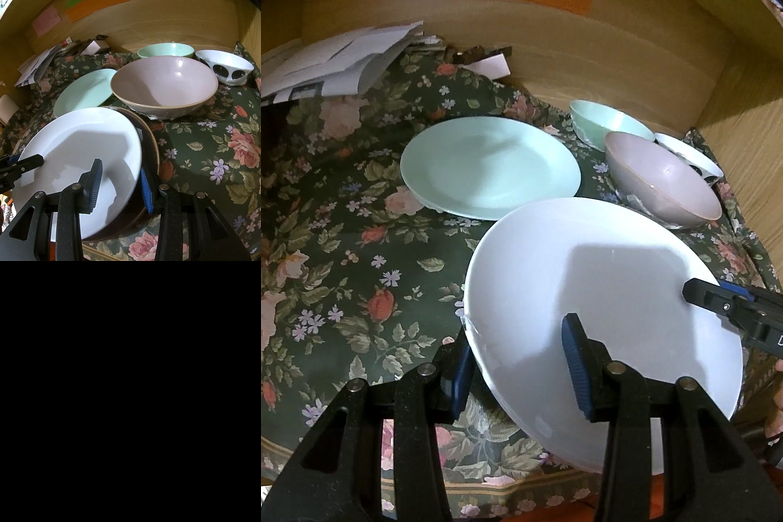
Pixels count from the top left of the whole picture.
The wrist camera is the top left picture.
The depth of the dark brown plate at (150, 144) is 13.4 centimetres.
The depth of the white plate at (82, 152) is 15.1 centimetres.
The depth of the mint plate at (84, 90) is 29.9 centimetres.
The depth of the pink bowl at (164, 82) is 21.4 centimetres.
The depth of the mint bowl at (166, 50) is 29.6 centimetres.
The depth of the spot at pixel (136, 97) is 19.0 centimetres.
